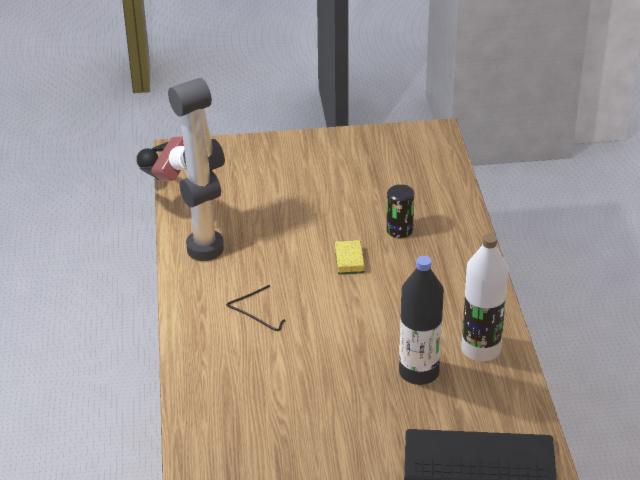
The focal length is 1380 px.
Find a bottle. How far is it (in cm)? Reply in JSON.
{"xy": [421, 325], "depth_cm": 287.6}
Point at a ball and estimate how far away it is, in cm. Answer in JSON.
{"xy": [146, 157], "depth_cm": 345.3}
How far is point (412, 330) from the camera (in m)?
2.892
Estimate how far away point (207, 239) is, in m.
3.307
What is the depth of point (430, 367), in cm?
295.8
